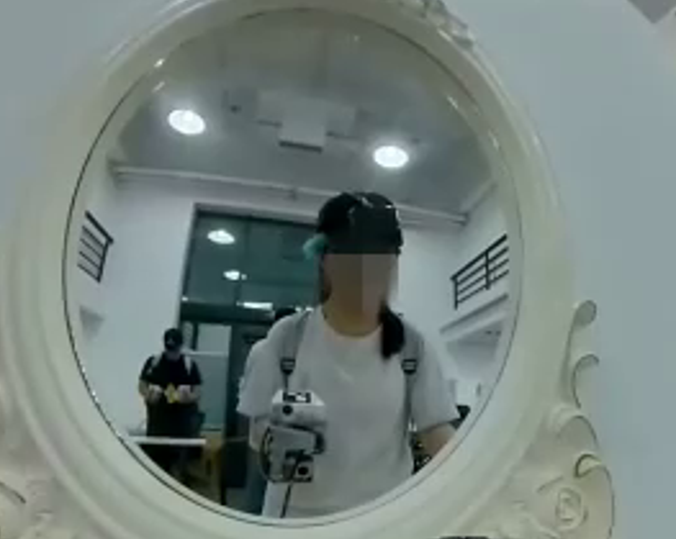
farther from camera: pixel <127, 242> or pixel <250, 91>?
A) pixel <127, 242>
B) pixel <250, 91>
B) pixel <250, 91>

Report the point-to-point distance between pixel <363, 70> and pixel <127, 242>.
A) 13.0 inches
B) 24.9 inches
A) 13.0 inches

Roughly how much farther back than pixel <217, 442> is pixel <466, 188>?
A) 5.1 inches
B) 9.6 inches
A) 5.1 inches

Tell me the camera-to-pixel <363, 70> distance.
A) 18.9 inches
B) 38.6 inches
A) 18.9 inches

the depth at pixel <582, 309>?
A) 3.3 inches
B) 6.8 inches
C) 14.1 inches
C) 14.1 inches

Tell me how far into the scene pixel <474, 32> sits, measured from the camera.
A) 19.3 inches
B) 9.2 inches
A) 19.3 inches

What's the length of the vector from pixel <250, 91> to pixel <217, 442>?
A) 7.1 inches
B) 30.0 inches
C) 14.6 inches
C) 14.6 inches

